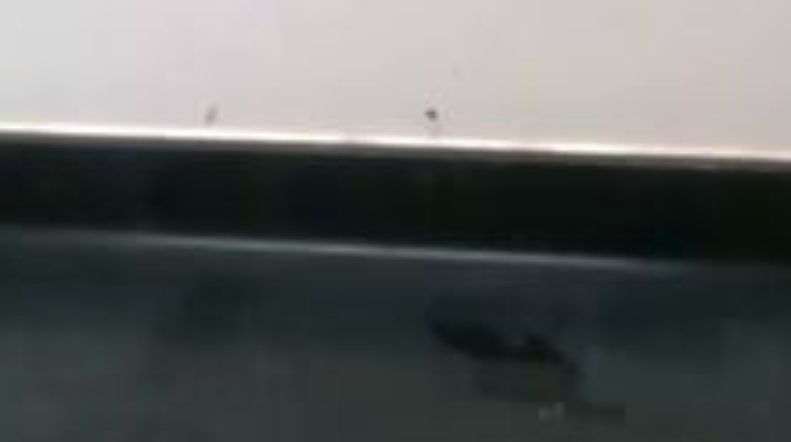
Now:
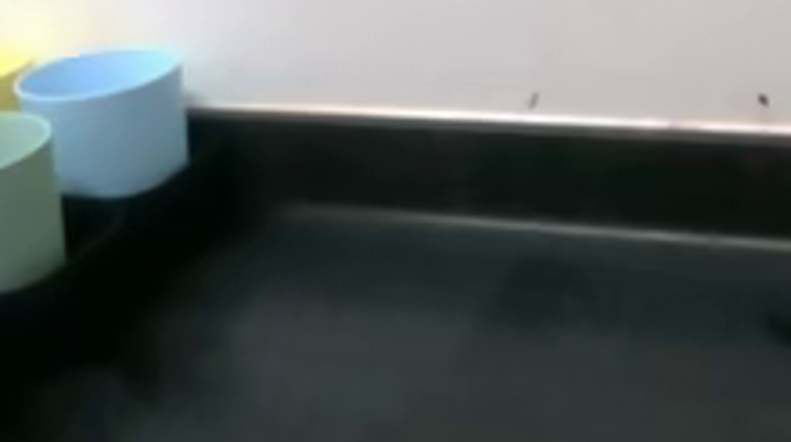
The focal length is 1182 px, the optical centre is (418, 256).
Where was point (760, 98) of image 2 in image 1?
[429, 113]
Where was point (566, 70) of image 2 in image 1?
[241, 85]
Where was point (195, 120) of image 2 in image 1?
out of view
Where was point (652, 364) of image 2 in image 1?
[321, 376]
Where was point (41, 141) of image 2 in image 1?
out of view
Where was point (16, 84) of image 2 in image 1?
out of view
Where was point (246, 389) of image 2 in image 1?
out of view
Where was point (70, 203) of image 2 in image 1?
out of view
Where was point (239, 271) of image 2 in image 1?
out of view
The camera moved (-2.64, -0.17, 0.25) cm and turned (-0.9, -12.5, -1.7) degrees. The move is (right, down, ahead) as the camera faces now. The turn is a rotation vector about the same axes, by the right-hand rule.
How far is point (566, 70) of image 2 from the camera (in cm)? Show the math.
Match in image 1: (241, 85)
Lens distortion: small
Corrected for the turn = (241, 85) rotated by (0.9, 12.5, 1.7) degrees = (506, 66)
Disparity in x = 506 - 566 = -60 px
Pixels from centre = 506 - 418 = 88 px
Depth = (focal length * move right - pixels from centre * move ahead) / disparity = (1182 * (-2.64) - 88 * 0.25) / (-60) = (-3120.48 - 22) / (-60) = -3142.48 / (-60) = 52.4 cm
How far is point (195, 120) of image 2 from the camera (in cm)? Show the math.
Match in image 1: out of view, so can't triangulate
Depth by eye ~ 57.5 cm
